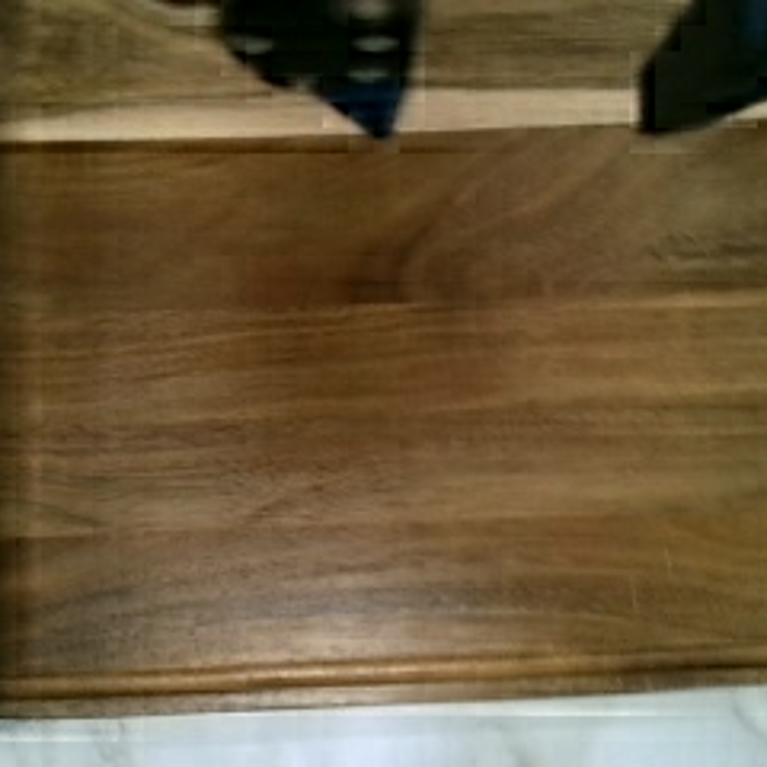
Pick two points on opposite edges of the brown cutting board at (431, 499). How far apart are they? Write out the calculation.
Real span ≈ 22.0 cm
Edges: (421, 139), (438, 698)
Apparent span = √((438 − 421)² + (698 − 139)²) = 559 px
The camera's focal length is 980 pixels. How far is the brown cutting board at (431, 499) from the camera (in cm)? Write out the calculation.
Distance from the camera = focal length × real span / apparent span = 980 × 22.0 / 559 = 38.6 cm
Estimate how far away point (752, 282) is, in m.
0.395
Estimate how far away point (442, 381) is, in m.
0.384
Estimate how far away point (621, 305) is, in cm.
39.2
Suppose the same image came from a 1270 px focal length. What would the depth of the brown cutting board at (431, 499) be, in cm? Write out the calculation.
Distance from the camera = focal length × real span / apparent span = 1270 × 22.0 / 559 = 50.0 cm
